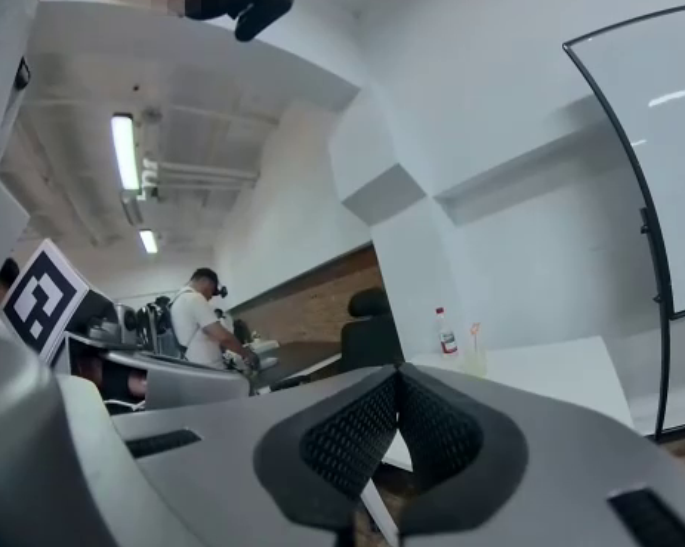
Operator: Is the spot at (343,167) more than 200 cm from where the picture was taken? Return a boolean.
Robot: false
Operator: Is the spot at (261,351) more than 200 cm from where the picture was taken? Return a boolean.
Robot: true
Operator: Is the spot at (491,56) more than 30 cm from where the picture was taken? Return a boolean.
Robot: true
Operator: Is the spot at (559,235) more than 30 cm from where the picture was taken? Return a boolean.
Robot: true
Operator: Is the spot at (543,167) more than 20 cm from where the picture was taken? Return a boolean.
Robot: true
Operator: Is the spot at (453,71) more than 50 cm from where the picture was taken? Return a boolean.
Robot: true
